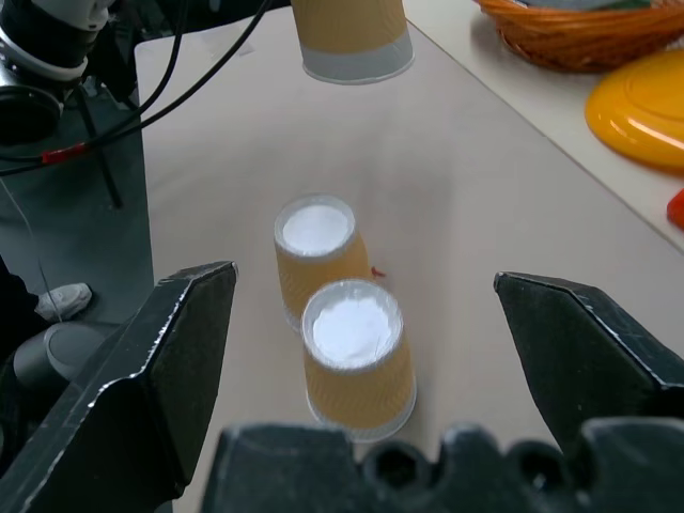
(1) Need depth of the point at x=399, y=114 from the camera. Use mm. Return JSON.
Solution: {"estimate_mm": 468}
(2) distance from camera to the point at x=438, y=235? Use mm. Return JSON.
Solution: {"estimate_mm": 352}
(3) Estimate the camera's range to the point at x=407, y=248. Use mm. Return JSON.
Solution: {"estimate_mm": 346}
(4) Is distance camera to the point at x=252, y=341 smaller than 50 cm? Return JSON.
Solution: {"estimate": true}
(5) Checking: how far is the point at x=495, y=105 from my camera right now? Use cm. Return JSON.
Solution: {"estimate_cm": 46.4}
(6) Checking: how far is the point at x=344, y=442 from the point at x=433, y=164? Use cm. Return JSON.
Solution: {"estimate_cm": 38.9}
